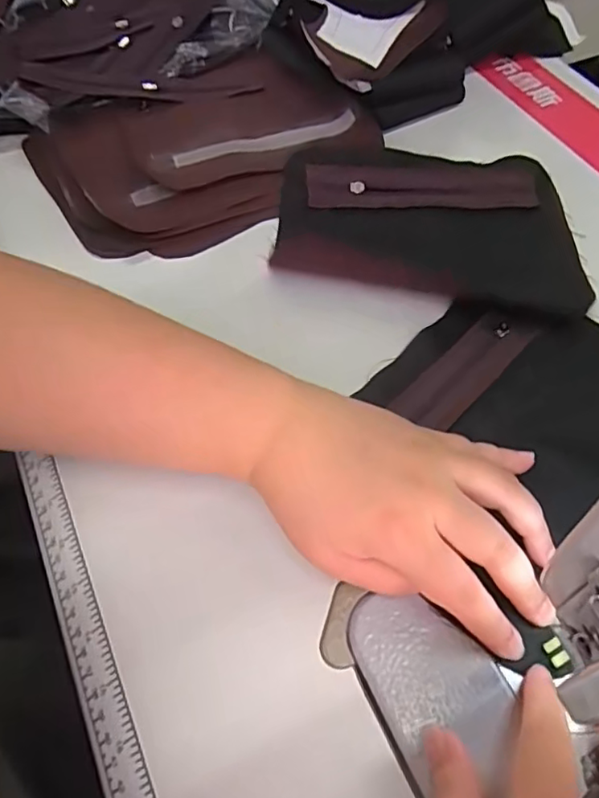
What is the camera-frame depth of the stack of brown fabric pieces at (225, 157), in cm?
45.3
